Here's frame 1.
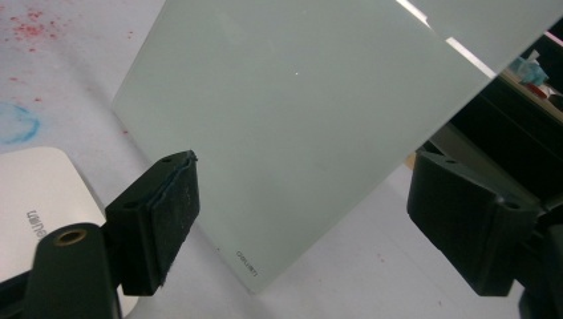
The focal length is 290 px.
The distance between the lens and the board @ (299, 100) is 188 mm.
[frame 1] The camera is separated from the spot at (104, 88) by 279 mm.
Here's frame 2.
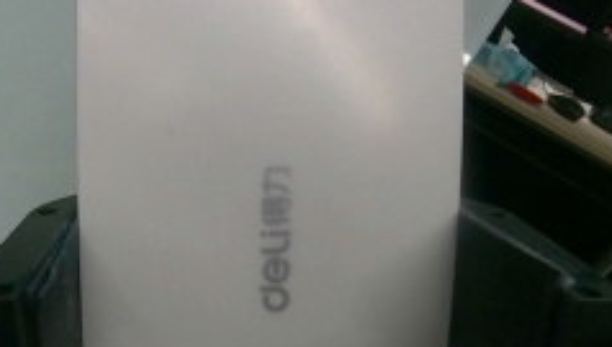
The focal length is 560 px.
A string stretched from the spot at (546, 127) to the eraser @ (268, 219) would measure 1123 mm.
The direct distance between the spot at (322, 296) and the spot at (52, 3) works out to 128 mm.
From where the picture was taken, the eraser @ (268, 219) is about 89 mm away.
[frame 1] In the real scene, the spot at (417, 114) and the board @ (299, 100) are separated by 71 mm, point to point.
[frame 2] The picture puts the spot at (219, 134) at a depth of 88 mm.
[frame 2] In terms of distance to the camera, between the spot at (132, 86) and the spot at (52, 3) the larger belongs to the spot at (52, 3).
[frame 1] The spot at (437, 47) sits 154 mm from the camera.
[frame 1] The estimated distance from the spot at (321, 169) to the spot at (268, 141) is 42 mm.
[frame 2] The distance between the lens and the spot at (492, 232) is 89 mm.
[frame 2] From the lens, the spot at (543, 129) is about 1113 mm away.
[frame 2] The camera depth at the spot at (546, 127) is 1117 mm.
